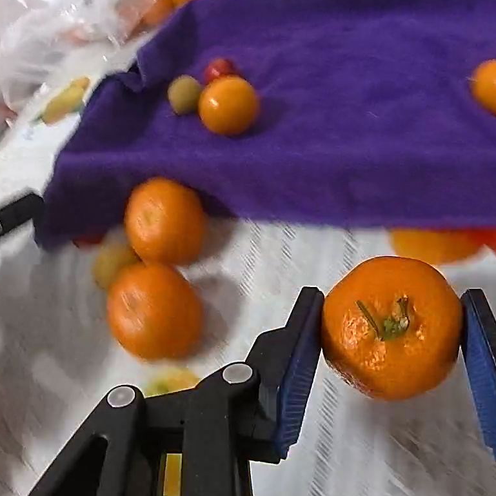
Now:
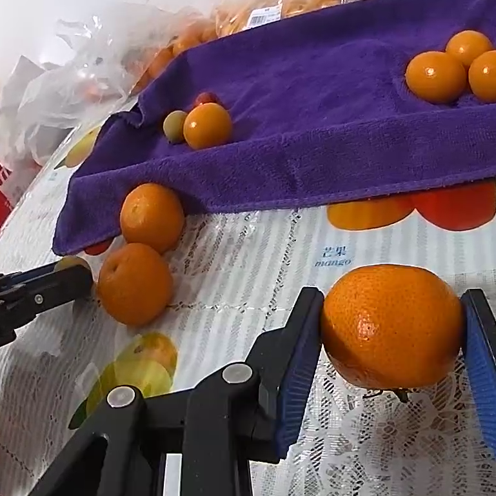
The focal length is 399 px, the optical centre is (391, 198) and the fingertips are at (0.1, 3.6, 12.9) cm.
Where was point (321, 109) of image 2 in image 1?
[367, 103]
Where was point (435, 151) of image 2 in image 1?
out of view
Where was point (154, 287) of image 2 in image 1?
[177, 314]
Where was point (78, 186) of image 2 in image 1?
[69, 166]
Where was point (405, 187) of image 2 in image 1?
[480, 223]
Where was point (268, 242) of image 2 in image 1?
[319, 269]
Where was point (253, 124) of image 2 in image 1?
[283, 106]
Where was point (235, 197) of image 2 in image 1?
[274, 208]
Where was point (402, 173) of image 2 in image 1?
[480, 208]
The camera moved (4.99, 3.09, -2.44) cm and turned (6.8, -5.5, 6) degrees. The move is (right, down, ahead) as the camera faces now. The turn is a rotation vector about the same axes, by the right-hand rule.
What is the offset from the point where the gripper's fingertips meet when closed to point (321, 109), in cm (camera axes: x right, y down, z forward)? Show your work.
Match in image 1: (367, 103)
Lens distortion: small
Corrected for the turn = (367, 103) rotated by (-6.8, 5.5, -6) degrees = (398, 153)
Shift in x = 398 - 321 = 77 px
Pixels from centre = 398 - 391 = 7 px
Depth = (focal length * move right - pixels from centre * move ahead) / shift = (399 * 4.99 - 7 * (-2.44)) / 77 = (1991.01 - (-17.08)) / 77 = 2008.09 / 77 = 26.1 cm
Right of the camera ~ -4.7 cm
Down from the camera ~ -6.0 cm
Offset = (right, down, depth) - fingertips = (-4.7, -6.0, 26.1) - (0.1, 3.6, 12.9) = (-4.8, -9.6, 13.2) cm
Would the fingertips close on that exact spot? no
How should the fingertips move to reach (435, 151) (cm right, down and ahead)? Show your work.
Match in image 1: out of view, so can't triangulate
Depth ~ 17.7 cm
Right of the camera = (x - centre x) * depth / focal length = (435 - 391) * 17.7 / 399 = 2.0 cm
Down from the camera = (y - centre y) * depth / focal length = (151 - 198) * 17.7 / 399 = -2.1 cm
Offset = (right, down, depth) - fingertips = (2.0, -2.1, 17.7) - (0.1, 3.6, 12.9) = (1.9, -5.7, 4.8) cm
Would the fingertips close on that exact spot? no
